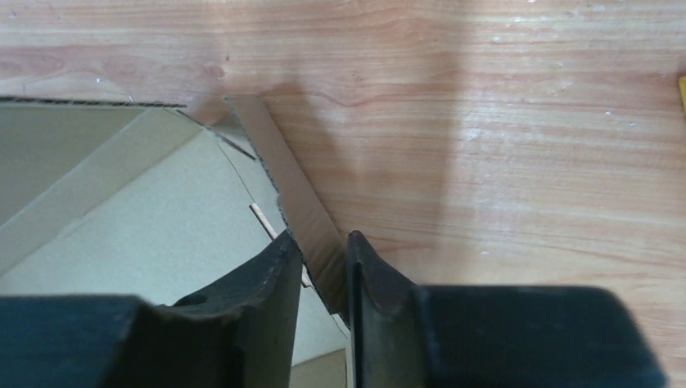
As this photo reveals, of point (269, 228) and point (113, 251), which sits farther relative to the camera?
point (113, 251)

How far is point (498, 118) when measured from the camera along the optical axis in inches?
5.18

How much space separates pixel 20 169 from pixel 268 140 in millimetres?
155

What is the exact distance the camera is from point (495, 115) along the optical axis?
131 mm

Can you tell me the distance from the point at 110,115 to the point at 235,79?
0.225 feet

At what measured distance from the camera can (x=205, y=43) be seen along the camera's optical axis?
0.483ft

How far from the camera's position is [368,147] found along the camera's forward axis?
0.481 feet

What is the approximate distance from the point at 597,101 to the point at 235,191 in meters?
0.151

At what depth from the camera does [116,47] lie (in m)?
0.157

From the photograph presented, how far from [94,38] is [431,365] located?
197 mm

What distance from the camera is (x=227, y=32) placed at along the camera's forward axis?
0.143 metres

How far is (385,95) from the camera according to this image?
0.138 meters

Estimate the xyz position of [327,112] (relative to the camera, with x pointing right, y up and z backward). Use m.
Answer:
(-0.007, 0.034, -0.145)

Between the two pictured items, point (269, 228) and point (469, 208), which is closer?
point (469, 208)

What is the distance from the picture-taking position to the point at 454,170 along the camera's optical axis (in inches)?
5.58

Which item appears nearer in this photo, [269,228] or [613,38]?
[613,38]

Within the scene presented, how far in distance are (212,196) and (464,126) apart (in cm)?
11.9

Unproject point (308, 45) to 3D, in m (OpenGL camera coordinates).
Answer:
(-0.014, 0.059, -0.138)

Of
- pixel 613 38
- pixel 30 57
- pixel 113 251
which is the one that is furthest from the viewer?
pixel 113 251

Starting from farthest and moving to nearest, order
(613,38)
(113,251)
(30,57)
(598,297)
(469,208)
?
(113,251), (30,57), (469,208), (613,38), (598,297)

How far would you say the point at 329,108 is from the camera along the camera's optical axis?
5.69 inches

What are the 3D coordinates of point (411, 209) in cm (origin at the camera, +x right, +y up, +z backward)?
(2.9, -0.6, -15.1)

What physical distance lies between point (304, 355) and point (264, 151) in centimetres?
11.7
